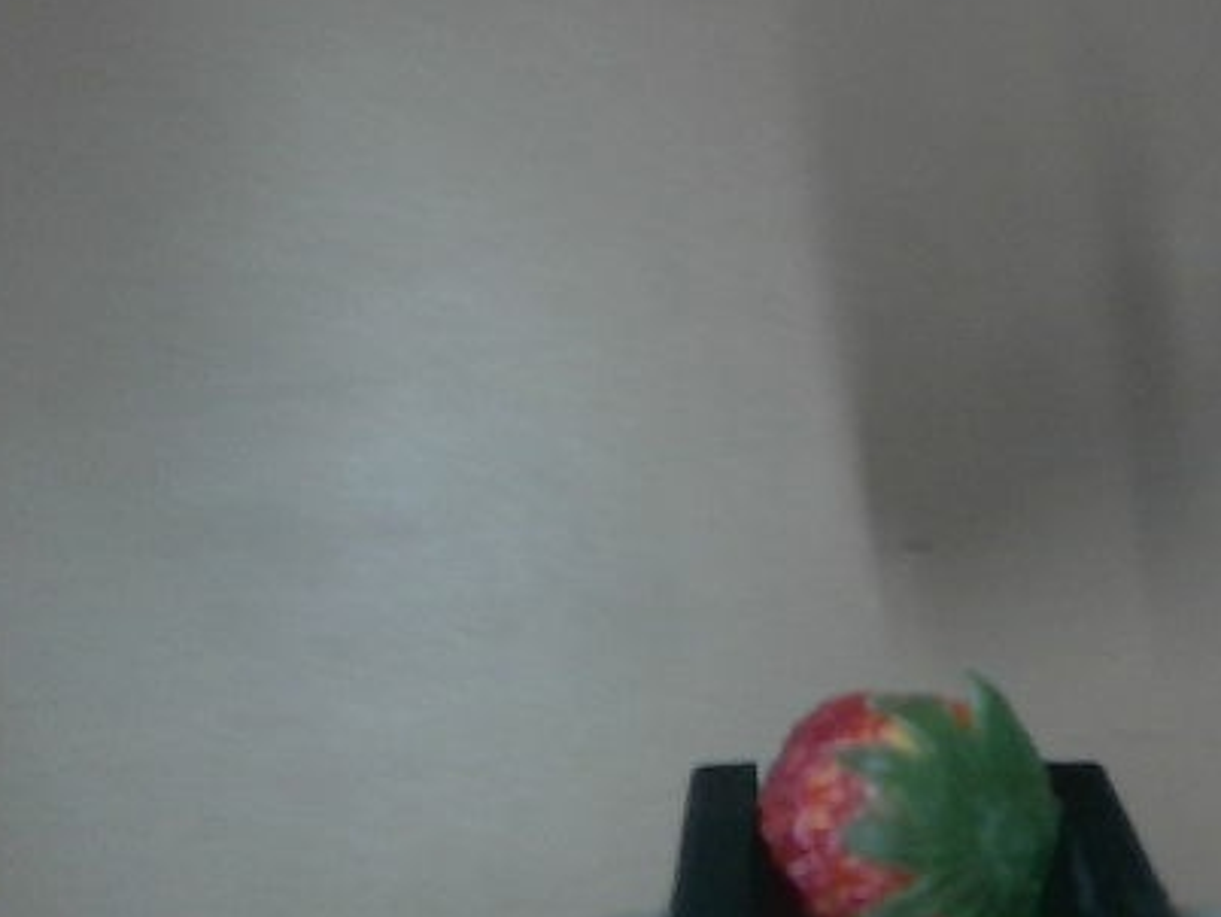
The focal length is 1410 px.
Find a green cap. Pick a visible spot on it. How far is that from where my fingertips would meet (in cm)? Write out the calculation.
Where the fingertips would meet: pixel (898, 852), depth: about 16.0 cm
Green cap: pixel (909, 845), depth: about 13.7 cm
Forward = object depth - fingertip depth = 13.7 - 16.0 = -2.3 cm
Right of the fingertips: about -0.1 cm
Down from the fingertips: about -0.9 cm
Straight-line distance = sqrt(forward^2 + right^2 + down^2) = sqrt((-2.3)^2 + (-0.1)^2 + (-0.9)^2) = 2.5 cm
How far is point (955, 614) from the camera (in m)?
0.210
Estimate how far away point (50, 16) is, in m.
0.194
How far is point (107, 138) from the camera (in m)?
0.197
